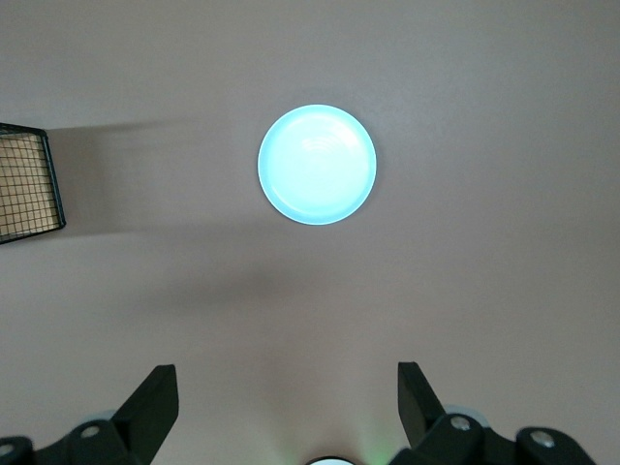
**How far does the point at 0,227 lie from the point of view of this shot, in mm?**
521mm

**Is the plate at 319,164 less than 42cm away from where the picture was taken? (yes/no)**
No

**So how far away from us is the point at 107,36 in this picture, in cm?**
56.6cm

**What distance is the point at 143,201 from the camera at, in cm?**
61.4cm

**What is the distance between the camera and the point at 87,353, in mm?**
664mm

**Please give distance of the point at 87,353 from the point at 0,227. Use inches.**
10.5in

